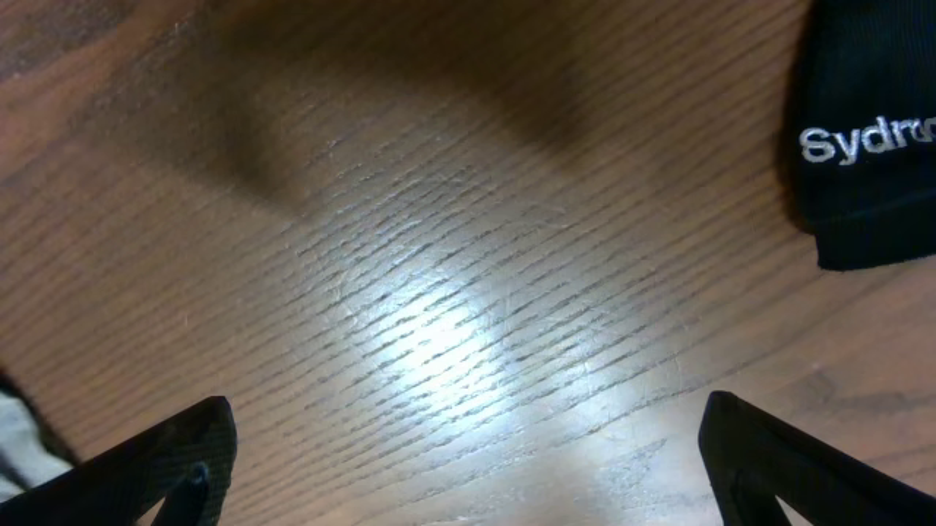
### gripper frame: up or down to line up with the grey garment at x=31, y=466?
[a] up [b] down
[b] down

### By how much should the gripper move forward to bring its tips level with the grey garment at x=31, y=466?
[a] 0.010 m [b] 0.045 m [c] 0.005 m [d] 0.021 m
[b] 0.045 m

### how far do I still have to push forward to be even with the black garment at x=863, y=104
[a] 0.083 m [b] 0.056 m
[b] 0.056 m

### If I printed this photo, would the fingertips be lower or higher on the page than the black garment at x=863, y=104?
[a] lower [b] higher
[a] lower

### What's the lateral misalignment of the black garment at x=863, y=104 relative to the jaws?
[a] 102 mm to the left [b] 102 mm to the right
[b] 102 mm to the right

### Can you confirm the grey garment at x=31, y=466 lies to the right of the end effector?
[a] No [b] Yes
[a] No

